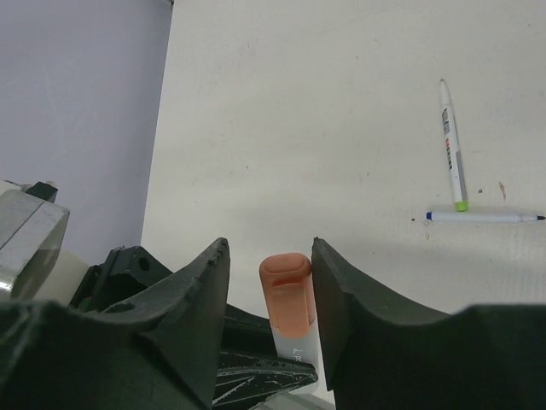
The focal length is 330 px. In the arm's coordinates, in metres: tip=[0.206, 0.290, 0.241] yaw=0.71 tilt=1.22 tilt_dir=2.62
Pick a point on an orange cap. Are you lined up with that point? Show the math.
Orange cap: pixel (285, 273)
Going straight down, the gripper lands at: (283, 247)
Error right in the picture ~ 0.006 m
Error up in the picture ~ -0.012 m
Picture right, in the arm's axes = (cos(yaw), sin(yaw)) = (cos(0.71), sin(0.71)) = (0.758, 0.652)
Picture up, in the arm's axes = (-sin(yaw), cos(yaw)) = (-0.652, 0.758)
Move = error right * picture right + error up * picture up = 0.006 * (0.758, 0.652) + (-0.012) * (-0.652, 0.758) = (0.012, -0.005) m
New position = tip + move = (0.206, 0.290) + (0.012, -0.005) = (0.218, 0.285) m
Length of the move = sqrt(0.012**2 + (-0.005)**2) = 0.013 m
Lined up (within 0.02 m)? 0.013 < 0.02, so yes
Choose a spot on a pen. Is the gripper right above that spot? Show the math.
Pen: pixel (448, 117)
Going straight down, the gripper lands at: (283, 247)
Error right in the picture ~ 0.033 m
Error up in the picture ~ 0.134 m
Picture right, in the arm's axes = (cos(yaw), sin(yaw)) = (cos(0.71), sin(0.71)) = (0.758, 0.652)
Picture up, in the arm's axes = (-sin(yaw), cos(yaw)) = (-0.652, 0.758)
Move = error right * picture right + error up * picture up = 0.033 * (0.758, 0.652) + 0.134 * (-0.652, 0.758) = (-0.062, 0.123) m
New position = tip + move = (0.206, 0.290) + (-0.062, 0.123) = (0.144, 0.413) m
Length of the move = sqrt((-0.062)**2 + 0.123**2) = 0.138 m
Lined up (within 0.02 m)? 0.138 >= 0.02, so no
